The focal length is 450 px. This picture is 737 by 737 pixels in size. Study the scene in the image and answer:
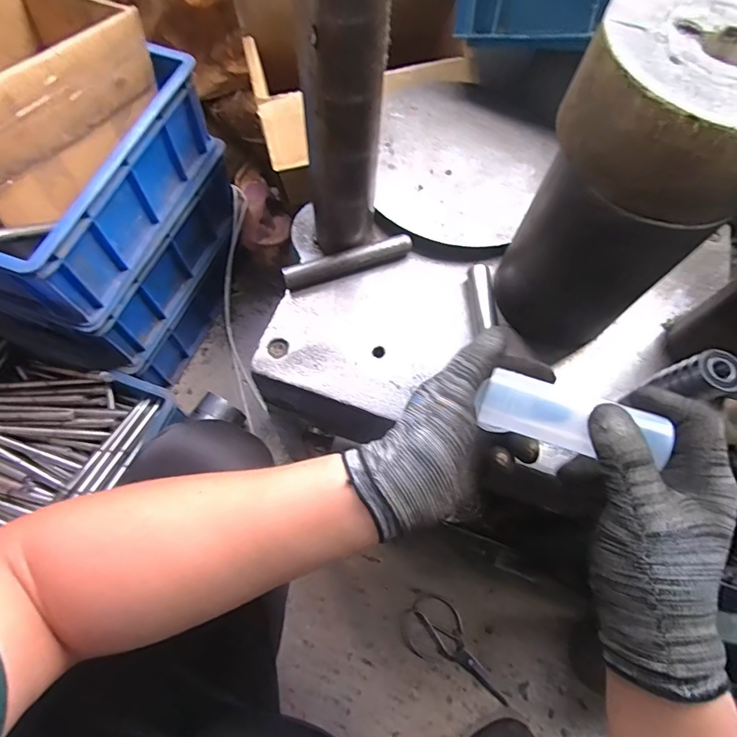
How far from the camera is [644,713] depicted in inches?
9.82

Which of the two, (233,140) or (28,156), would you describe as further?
(233,140)

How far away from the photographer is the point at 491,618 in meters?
0.770

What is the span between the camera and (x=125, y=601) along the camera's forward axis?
272mm

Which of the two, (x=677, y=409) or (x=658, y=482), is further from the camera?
(x=677, y=409)

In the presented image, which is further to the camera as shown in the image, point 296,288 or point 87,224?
point 87,224

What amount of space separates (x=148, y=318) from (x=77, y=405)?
187mm

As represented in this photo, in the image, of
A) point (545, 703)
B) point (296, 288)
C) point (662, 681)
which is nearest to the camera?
point (662, 681)

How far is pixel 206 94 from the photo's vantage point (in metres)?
0.844

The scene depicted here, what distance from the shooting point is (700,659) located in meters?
0.234

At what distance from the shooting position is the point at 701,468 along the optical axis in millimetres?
255

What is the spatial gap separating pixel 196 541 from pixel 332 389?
0.197 meters

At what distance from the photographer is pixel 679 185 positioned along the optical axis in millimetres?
273

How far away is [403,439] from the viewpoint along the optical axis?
11.34 inches

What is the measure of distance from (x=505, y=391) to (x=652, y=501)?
109 mm

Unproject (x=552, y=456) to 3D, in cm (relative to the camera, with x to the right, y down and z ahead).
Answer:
(13.1, 6.3, 31.8)

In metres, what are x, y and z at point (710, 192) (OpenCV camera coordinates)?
(0.205, -0.106, 0.269)

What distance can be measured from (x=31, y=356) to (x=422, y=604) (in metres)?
0.822

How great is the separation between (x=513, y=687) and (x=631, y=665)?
23.67 inches

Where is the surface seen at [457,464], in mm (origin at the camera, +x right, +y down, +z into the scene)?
(58, 62, 290)

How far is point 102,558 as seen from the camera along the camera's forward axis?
0.270 meters

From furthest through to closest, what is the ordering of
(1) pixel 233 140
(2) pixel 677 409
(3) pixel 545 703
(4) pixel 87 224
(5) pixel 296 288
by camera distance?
(1) pixel 233 140
(3) pixel 545 703
(4) pixel 87 224
(5) pixel 296 288
(2) pixel 677 409

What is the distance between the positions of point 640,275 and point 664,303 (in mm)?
141
